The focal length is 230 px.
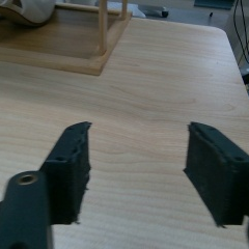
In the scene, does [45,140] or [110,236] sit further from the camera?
[45,140]

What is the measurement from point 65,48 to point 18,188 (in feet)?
0.967

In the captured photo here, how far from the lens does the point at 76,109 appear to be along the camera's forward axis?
23.6cm

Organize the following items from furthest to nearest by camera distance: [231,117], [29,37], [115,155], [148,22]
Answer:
[148,22] → [29,37] → [231,117] → [115,155]

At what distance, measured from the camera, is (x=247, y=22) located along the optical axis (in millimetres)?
1213

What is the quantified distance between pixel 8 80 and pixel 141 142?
0.179m

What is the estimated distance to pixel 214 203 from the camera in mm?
79

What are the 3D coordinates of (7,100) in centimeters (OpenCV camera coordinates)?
(-12.7, -2.7, 24.1)

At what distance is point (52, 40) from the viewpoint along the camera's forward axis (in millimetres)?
336

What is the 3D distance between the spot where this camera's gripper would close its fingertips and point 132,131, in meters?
0.106

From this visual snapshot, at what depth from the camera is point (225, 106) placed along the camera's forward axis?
0.837 ft

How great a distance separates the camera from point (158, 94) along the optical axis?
0.263 metres

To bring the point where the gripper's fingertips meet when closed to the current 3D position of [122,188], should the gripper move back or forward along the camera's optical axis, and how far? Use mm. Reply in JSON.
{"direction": "forward", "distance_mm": 61}

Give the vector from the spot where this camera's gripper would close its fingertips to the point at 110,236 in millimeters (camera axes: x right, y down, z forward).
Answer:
(-15, 68, 35)

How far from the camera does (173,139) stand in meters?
0.214

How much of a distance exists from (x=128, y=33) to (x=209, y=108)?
207mm

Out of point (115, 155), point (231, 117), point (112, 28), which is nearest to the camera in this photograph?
point (115, 155)

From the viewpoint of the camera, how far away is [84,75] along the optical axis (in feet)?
0.933

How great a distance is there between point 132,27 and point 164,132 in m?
0.257

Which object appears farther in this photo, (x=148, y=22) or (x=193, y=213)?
(x=148, y=22)

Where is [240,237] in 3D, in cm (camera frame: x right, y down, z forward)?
(7.8, 7.6, 15.2)

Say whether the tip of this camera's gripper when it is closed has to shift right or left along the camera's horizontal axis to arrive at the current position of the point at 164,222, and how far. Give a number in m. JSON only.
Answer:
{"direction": "right", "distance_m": 0.022}

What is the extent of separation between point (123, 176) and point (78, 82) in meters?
0.141

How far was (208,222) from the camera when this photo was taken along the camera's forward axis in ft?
0.520

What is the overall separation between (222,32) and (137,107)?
272mm

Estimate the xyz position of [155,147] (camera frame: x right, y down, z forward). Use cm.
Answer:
(2.8, 2.1, 20.6)

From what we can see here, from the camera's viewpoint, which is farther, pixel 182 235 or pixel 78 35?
pixel 78 35
